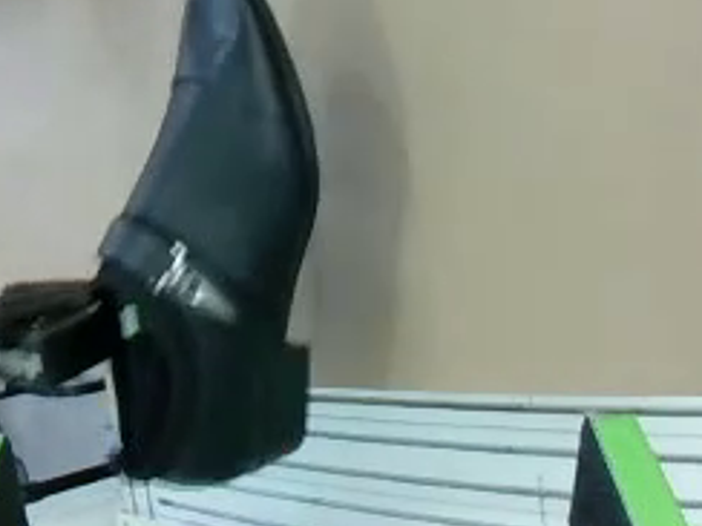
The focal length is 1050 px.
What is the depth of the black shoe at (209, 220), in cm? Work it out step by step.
Real size ≈ 9.6 cm
Endpoints: (122, 216), (312, 226)
Size in the image = sqrt((312 - 122)^2 + (226 - 216)^2) = 190 px
Depth = focal length * real size / size in the image = 1050 * 9.6 / 190 = 53.1 cm
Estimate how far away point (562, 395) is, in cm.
50.0
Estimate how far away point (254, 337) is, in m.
0.523
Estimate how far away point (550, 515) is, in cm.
67.3
